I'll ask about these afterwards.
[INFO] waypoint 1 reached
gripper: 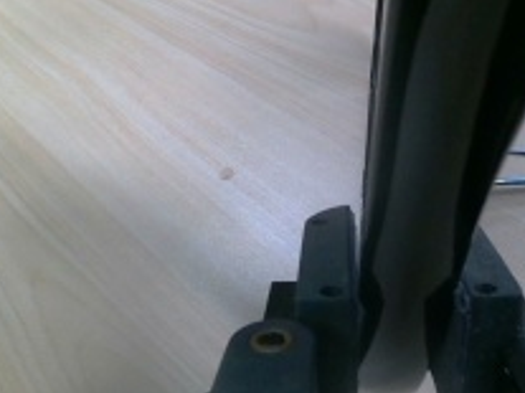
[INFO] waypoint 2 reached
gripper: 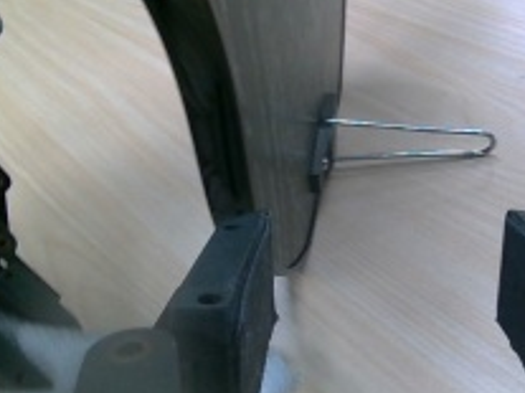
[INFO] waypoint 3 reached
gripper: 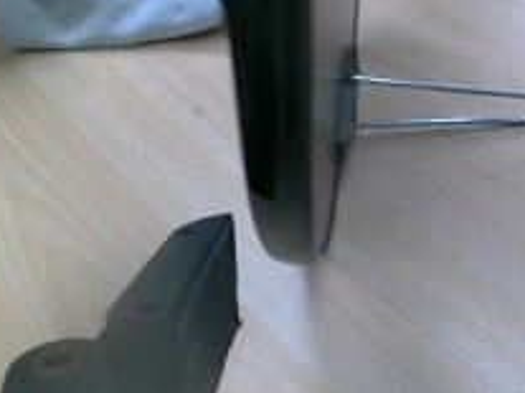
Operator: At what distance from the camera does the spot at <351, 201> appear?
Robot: 7.6 inches
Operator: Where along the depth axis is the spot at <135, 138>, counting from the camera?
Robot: 9.6 inches
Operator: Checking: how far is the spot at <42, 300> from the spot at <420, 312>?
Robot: 5.1 inches
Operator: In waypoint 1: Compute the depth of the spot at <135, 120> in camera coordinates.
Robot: 10.3 inches
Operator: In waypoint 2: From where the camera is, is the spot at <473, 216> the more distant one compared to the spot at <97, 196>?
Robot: no
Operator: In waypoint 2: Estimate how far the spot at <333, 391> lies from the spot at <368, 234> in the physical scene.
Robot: 2.6 inches
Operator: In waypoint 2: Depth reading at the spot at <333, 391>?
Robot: 7.1 inches
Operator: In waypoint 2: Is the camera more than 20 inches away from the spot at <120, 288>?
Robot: no
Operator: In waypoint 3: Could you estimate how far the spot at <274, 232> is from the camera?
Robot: 3.7 inches
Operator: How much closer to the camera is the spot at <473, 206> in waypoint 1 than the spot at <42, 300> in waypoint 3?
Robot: 5.4 inches
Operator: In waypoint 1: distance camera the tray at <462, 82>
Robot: 2.0 inches
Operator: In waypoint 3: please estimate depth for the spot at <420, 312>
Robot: 6.2 inches
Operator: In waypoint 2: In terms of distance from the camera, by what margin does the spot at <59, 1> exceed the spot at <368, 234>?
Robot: 9.8 inches
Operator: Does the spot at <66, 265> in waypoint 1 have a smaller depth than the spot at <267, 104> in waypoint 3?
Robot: no
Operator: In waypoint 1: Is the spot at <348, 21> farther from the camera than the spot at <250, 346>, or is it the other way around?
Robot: the spot at <348, 21>
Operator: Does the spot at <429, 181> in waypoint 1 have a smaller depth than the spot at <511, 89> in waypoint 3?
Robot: yes
